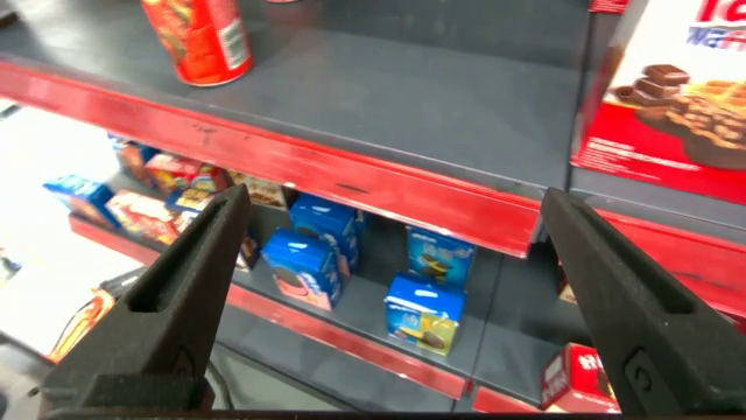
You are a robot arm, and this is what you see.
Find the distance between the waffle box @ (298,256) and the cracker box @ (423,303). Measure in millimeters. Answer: They're about 194 millimeters apart.
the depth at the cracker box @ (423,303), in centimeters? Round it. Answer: Approximately 49 centimeters.
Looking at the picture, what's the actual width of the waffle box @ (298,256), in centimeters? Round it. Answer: Roughly 13 centimeters.
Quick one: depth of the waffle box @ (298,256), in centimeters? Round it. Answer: It's roughly 56 centimeters from the lens.
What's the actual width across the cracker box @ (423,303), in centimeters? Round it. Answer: Around 10 centimeters, I'd say.
